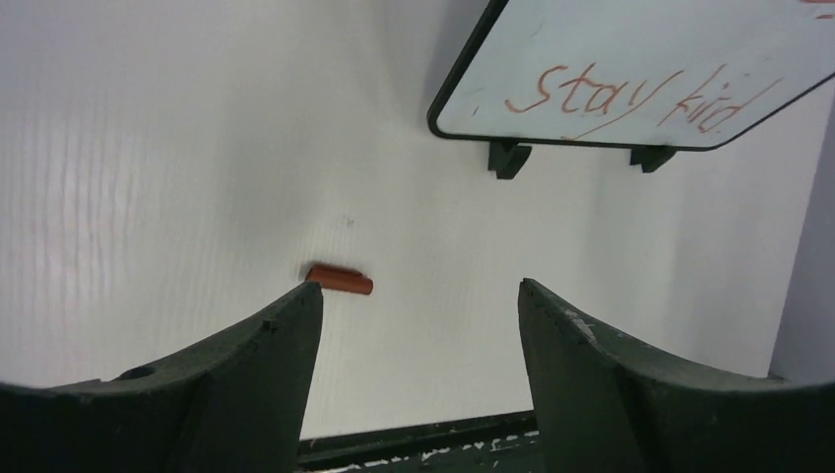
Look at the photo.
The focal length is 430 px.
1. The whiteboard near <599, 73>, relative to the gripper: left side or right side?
Right.
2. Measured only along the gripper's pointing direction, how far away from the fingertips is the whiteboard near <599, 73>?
About 13.5 cm.
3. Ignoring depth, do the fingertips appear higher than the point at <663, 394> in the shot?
Yes.
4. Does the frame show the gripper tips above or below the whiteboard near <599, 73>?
Below.
